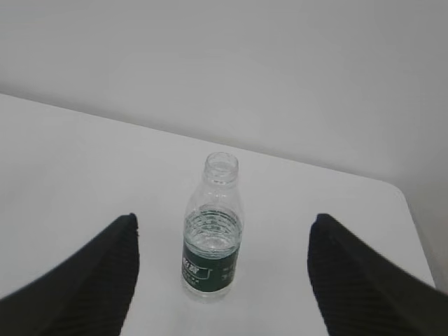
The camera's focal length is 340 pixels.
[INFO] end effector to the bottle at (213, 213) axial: 6.6 in
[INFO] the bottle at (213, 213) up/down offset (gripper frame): down: 4.2 in
